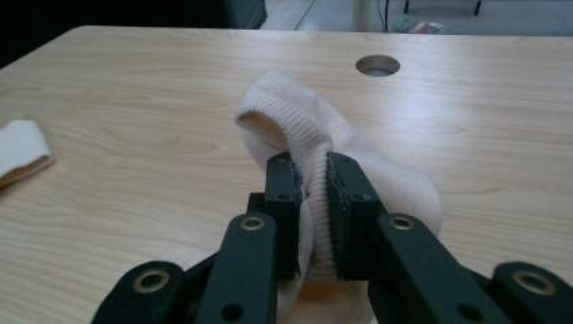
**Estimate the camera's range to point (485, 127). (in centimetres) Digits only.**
25.3

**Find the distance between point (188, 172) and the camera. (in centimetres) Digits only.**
25.5

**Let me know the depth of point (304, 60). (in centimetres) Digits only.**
36.6

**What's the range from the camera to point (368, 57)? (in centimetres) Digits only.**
35.5

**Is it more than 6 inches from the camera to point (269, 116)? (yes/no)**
no

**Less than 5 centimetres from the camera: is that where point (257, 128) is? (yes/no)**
no

